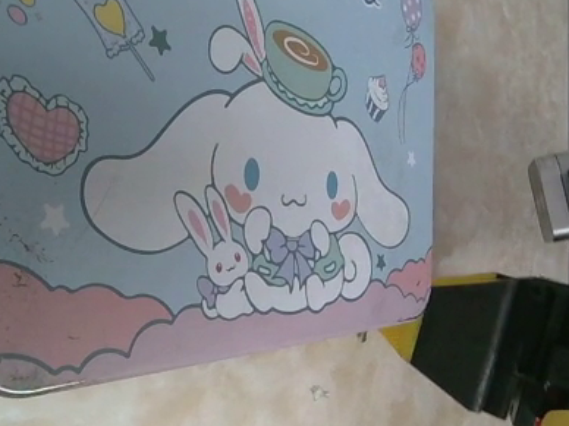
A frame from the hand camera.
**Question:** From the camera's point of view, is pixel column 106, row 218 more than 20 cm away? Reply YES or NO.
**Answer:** NO

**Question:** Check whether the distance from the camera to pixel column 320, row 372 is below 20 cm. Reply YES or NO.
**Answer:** NO

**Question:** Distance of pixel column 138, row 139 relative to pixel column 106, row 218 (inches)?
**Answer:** 0.7 in

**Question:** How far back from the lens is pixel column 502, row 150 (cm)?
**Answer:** 48.7 cm

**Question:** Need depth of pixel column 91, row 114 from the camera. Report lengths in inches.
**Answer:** 4.4 in

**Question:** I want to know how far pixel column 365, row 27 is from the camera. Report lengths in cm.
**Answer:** 18.9 cm

